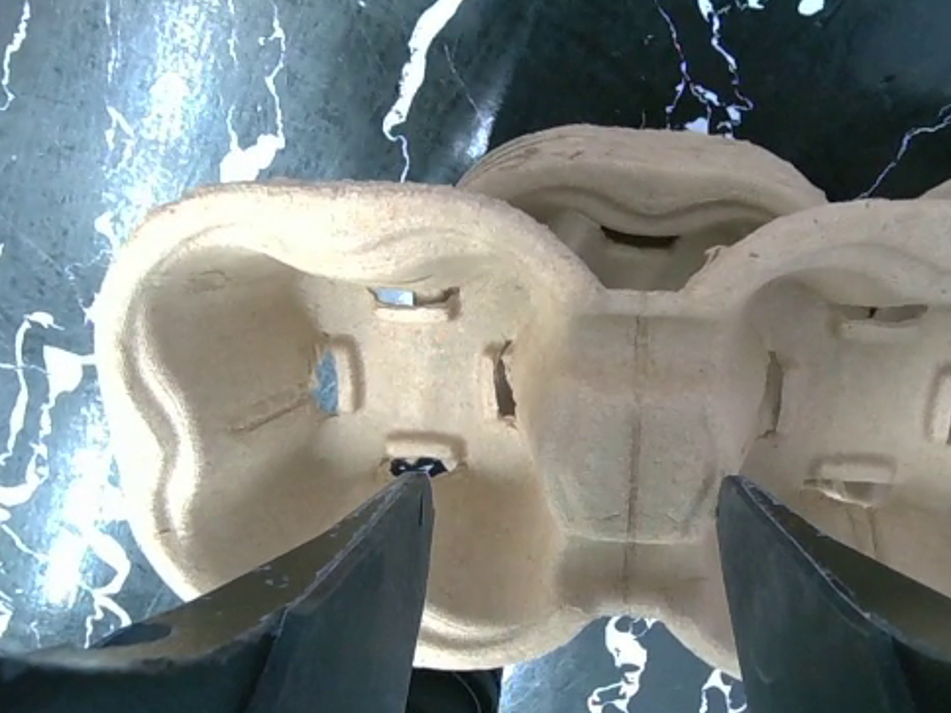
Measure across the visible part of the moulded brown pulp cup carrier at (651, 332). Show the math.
Physical size ≈ 10.5 cm
Endpoints: (647, 616), (654, 133)
Apparent size = √((654 − 647)² + (616 − 133)²) = 483 px
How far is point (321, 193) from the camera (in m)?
0.13
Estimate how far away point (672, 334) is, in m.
0.13
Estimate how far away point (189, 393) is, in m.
0.15
